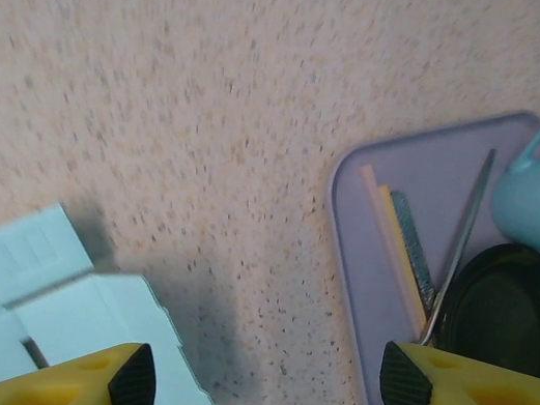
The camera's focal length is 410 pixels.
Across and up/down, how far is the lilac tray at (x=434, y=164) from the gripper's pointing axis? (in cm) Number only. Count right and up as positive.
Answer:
12.3, -2.7
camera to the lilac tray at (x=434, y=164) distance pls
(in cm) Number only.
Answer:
29.6
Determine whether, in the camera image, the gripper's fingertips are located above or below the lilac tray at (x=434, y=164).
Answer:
below
